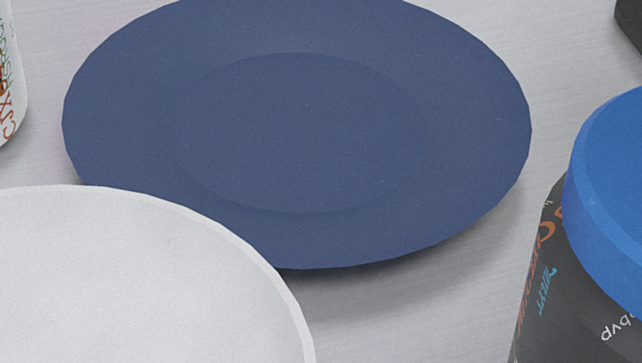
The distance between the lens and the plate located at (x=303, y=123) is 426 millimeters.
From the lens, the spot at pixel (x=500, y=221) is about 393 millimeters away.
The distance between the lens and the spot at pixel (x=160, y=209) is 333 millimeters.
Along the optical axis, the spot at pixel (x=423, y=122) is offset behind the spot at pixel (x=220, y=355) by 107 millimeters.
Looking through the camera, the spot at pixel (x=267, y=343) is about 312 millimeters away.
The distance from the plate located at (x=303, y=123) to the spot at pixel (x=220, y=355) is 130 millimeters.
